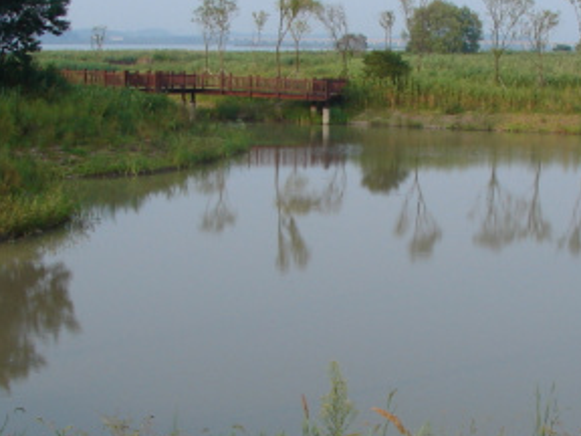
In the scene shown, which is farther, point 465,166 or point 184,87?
point 184,87

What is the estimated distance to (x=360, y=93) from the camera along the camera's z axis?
2952 cm

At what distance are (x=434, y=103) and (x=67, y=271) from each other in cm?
2105

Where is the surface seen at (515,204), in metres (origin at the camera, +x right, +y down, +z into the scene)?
(3.25, -0.19, 14.11)

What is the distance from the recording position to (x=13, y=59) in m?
20.7

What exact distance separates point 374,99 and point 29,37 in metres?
11.7

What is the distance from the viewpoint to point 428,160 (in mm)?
19517

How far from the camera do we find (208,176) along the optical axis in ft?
55.2

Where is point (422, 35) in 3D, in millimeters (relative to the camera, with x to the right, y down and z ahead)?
(6948, -9564, 51877)

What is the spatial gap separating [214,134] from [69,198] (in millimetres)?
8902

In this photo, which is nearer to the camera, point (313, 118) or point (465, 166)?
point (465, 166)

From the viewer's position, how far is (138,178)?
1619cm

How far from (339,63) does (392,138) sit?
2079cm

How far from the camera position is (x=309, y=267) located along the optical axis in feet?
31.1

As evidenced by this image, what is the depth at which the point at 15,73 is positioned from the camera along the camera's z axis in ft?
67.9

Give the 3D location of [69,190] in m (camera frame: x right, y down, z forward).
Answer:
(-3.06, -0.37, 14.11)

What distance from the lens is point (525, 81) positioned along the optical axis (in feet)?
102

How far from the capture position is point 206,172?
1731 cm

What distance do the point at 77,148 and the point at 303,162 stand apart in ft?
14.2

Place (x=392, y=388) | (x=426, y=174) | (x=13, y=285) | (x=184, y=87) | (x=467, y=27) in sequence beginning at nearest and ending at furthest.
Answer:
(x=392, y=388)
(x=13, y=285)
(x=426, y=174)
(x=184, y=87)
(x=467, y=27)

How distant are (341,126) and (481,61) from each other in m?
20.2

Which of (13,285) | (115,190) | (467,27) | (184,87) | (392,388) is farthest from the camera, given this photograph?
(467,27)

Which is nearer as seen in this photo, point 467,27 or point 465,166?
point 465,166
